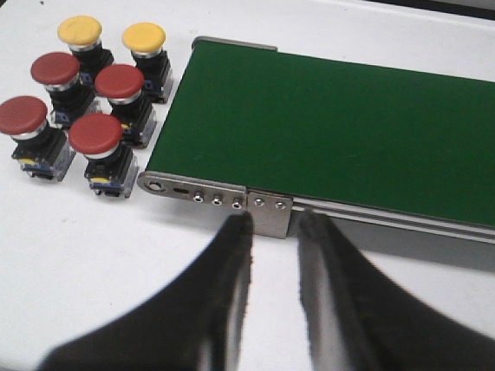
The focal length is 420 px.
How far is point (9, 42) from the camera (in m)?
0.48
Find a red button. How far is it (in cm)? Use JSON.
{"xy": [22, 114], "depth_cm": 32.7}
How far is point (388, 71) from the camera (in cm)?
39.0
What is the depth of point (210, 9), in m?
0.54
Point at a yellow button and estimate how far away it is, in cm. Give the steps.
Location: (144, 37)
Edge pixels: (122, 37), (165, 37)
Size in the image = 165 - 122 = 43 px
Real size ≈ 3.8 cm
Distance from the camera = focal length · real size / size in the image = 420 · 3.8 / 43 = 37.1 cm
